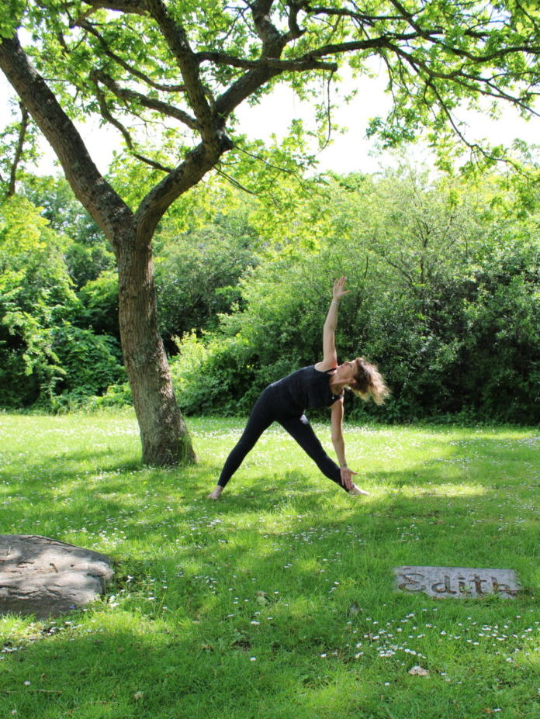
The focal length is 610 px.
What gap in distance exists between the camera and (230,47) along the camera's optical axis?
1195cm

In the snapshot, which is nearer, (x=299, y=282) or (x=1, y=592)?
(x=1, y=592)

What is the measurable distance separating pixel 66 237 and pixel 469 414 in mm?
21793

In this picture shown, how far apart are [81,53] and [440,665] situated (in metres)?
10.2

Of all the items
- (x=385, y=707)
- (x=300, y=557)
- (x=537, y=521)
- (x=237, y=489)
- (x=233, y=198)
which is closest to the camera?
(x=385, y=707)

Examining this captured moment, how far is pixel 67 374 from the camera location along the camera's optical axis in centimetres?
2936

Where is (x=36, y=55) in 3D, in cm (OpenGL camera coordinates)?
(-474, 618, -1238)

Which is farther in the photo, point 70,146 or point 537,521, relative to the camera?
point 70,146

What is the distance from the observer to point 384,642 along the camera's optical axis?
4.30 m

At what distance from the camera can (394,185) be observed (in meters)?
20.4

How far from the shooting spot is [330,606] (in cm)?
486

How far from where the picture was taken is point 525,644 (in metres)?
4.16

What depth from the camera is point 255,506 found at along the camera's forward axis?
315 inches

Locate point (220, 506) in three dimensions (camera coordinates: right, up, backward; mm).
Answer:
(-646, -1924, -7984)

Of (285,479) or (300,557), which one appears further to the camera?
(285,479)

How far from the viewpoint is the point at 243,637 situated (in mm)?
4422

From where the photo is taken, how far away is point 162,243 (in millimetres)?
36375

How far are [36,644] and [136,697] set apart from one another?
3.31ft

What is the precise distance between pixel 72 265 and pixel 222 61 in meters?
30.4

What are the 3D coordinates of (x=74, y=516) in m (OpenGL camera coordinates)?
(-2.44, -1.96, -7.59)

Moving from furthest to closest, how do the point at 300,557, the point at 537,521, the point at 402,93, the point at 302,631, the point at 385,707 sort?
the point at 402,93, the point at 537,521, the point at 300,557, the point at 302,631, the point at 385,707

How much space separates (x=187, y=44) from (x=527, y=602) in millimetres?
8084

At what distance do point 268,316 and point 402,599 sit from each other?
58.8 feet
